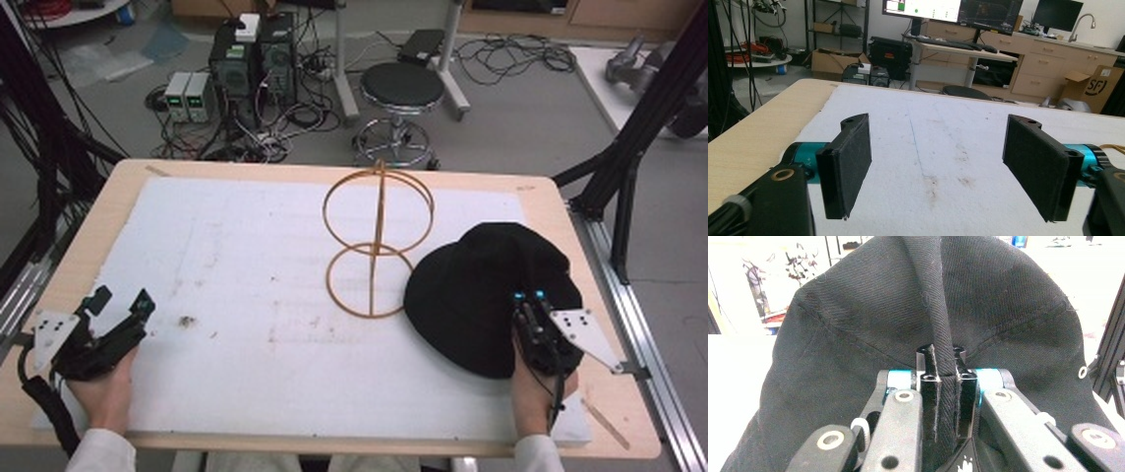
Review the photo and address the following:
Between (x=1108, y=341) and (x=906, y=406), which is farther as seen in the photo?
(x=1108, y=341)

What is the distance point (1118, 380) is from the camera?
102.5 centimetres

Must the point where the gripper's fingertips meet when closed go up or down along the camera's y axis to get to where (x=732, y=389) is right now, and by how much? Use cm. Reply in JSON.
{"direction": "down", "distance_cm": 4.9}

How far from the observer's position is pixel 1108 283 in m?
2.32

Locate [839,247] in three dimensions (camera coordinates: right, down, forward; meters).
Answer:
(-1.123, -1.558, 3.108)

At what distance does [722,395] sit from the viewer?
1.016 ft

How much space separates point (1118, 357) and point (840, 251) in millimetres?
3349

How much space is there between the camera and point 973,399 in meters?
0.09

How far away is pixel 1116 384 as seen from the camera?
1.03 metres

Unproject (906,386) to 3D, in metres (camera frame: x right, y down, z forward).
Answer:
(-0.004, 0.013, 0.085)

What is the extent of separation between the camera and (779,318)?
8.850 feet

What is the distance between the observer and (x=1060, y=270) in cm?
231.5

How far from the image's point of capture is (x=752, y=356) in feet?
1.44

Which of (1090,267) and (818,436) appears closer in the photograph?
(818,436)

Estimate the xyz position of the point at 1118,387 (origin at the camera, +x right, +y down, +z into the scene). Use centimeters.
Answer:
(97.5, 16.5, 102.4)

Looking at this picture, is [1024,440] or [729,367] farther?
[729,367]

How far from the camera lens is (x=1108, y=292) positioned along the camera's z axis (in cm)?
235.0

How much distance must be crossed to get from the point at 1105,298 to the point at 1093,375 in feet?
6.18

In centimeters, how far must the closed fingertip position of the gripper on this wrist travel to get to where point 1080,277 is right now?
296.6

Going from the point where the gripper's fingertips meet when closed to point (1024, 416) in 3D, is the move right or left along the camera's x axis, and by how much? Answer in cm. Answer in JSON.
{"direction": "right", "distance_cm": 2.3}

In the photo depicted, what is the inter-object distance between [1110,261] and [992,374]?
10.244 ft

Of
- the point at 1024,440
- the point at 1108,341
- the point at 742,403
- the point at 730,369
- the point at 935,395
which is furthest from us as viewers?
the point at 1108,341

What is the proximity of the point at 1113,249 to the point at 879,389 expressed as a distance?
317.0cm

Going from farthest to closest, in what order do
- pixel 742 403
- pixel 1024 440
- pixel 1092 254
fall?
pixel 1092 254 → pixel 742 403 → pixel 1024 440

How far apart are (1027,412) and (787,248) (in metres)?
3.29

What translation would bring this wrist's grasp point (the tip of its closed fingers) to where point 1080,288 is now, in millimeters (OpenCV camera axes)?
(1819, -733, 2249)

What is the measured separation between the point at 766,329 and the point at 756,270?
0.68 m
